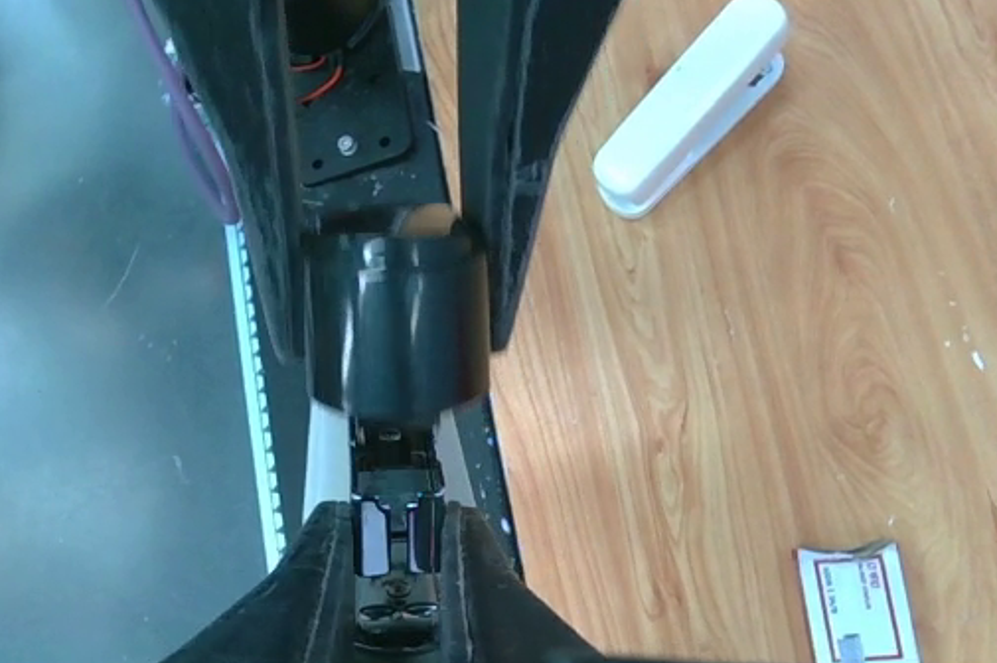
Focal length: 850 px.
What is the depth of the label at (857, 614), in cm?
32.8
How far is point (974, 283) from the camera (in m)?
0.367
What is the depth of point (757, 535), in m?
0.378
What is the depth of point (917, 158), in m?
0.383
